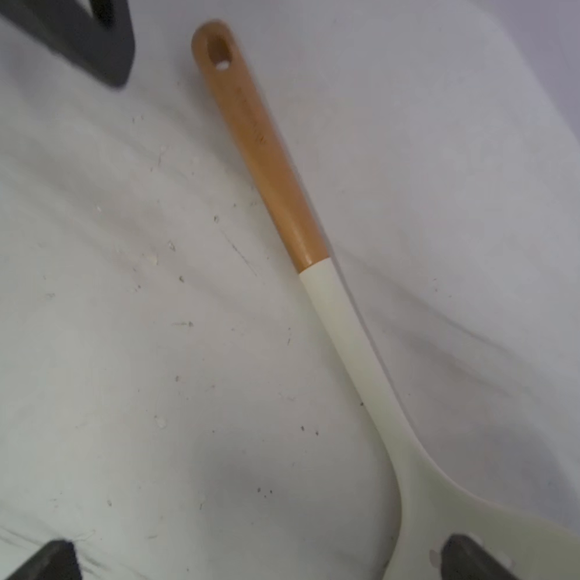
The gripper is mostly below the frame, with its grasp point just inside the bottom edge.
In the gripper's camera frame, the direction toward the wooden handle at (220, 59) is up.
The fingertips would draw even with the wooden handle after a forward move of 170 mm.
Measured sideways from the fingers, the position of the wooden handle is 19 mm to the left.
